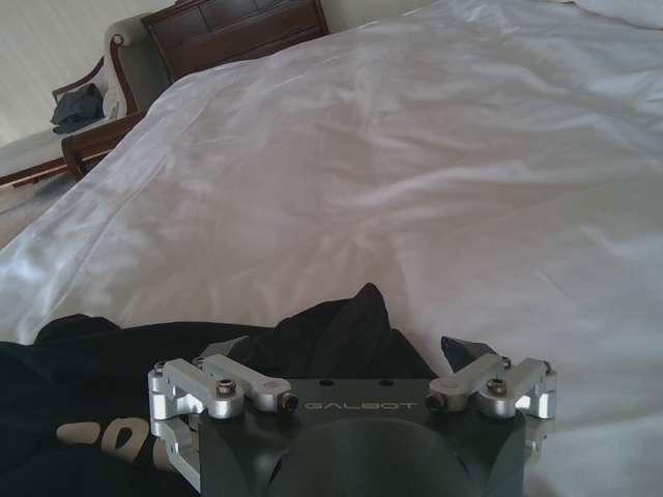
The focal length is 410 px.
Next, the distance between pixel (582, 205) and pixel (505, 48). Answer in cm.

47.6 centimetres

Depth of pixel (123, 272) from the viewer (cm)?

48.3 centimetres

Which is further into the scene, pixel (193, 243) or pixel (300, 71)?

pixel (300, 71)

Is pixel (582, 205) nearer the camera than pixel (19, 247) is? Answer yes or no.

yes

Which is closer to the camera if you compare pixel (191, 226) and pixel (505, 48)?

pixel (191, 226)

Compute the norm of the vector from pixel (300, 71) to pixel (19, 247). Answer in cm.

71.6 centimetres

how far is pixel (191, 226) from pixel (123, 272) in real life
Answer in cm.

10.0 centimetres

